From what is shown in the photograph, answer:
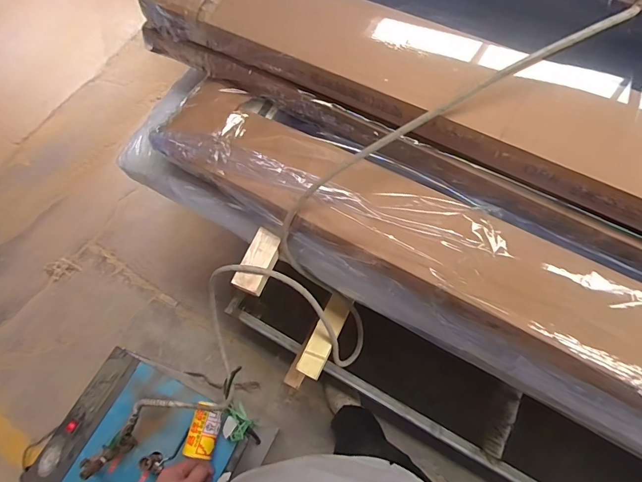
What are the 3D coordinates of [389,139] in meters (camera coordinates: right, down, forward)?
(0.117, -0.174, 0.672)

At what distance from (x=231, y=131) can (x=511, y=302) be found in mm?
628

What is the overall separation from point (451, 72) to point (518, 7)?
54.8 cm

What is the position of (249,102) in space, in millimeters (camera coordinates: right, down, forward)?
(-156, -304, 864)

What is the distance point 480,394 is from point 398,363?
0.30 m

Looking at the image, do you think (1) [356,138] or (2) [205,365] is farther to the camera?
(2) [205,365]

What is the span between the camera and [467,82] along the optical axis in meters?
0.67

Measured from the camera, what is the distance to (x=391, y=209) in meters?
0.71

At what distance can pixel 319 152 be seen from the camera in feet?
2.58

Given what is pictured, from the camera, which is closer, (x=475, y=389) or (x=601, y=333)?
(x=601, y=333)

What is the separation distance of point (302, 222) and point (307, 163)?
0.12 m

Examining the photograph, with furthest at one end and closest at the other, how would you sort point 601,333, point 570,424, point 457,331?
point 570,424 > point 457,331 > point 601,333

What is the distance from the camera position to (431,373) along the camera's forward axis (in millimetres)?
1457

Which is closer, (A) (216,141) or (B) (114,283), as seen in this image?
(A) (216,141)

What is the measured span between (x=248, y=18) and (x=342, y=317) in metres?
0.72

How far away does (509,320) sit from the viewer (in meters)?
0.67

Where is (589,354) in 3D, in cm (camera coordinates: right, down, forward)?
(42.2, 17.7, 61.8)

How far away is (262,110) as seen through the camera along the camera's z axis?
86.7cm

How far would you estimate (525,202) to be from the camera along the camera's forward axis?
0.69 metres

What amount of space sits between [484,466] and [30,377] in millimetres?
1838

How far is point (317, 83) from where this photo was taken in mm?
754

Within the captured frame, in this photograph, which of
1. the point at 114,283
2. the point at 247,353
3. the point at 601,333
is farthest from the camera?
the point at 114,283

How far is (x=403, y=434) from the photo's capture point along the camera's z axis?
139.0cm
